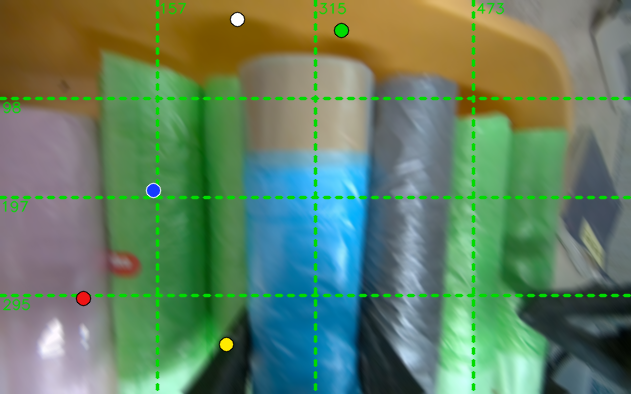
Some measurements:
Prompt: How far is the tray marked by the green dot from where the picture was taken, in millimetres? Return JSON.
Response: {"estimate_mm": 97}

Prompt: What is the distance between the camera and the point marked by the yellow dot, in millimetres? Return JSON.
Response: {"estimate_mm": 73}

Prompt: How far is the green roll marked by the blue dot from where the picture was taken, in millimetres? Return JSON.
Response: {"estimate_mm": 88}

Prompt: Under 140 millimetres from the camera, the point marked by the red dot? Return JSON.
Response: {"estimate": true}

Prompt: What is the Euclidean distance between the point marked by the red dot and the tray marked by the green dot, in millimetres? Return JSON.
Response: {"estimate_mm": 151}

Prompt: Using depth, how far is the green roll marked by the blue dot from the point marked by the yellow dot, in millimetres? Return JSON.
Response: {"estimate_mm": 61}

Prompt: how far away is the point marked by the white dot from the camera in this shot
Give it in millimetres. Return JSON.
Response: {"estimate_mm": 89}

